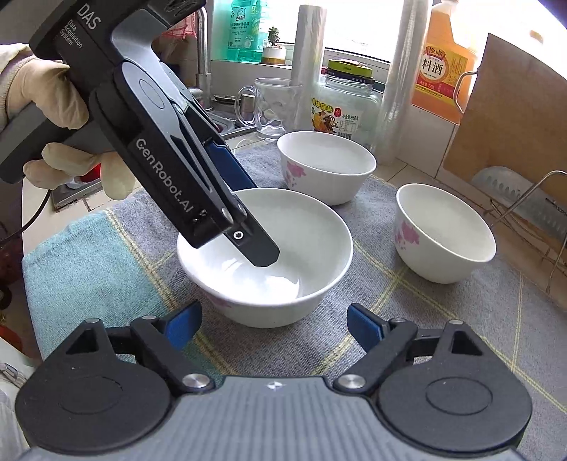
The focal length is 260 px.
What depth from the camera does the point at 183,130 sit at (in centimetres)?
10.8

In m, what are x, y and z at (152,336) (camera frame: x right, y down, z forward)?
(-0.039, 0.030, 0.075)

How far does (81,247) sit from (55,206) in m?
0.112

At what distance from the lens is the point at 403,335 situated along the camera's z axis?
78 millimetres

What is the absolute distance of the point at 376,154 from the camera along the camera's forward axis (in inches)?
15.46

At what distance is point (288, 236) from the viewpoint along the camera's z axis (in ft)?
0.605

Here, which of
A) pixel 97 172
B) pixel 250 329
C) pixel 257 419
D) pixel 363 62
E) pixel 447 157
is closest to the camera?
pixel 257 419

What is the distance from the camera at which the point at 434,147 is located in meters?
0.368

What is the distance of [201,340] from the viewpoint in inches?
6.20

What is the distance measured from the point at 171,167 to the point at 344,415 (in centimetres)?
9.0

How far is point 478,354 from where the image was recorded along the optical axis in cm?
6.1

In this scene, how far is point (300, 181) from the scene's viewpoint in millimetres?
253

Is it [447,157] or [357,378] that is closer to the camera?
[357,378]

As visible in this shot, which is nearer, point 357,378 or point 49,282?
point 357,378

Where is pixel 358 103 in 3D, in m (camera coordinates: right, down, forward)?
(0.127, -0.210, 0.342)

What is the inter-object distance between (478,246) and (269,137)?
34.6 centimetres

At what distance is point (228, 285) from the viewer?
0.178m

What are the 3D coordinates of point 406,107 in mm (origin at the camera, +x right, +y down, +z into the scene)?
(203, -207, 328)

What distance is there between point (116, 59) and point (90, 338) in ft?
0.361

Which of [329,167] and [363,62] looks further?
[363,62]

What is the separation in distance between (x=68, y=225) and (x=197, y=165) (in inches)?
8.91

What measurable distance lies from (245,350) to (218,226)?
9.5 centimetres

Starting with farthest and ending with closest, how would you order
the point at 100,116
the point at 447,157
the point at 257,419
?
1. the point at 447,157
2. the point at 100,116
3. the point at 257,419
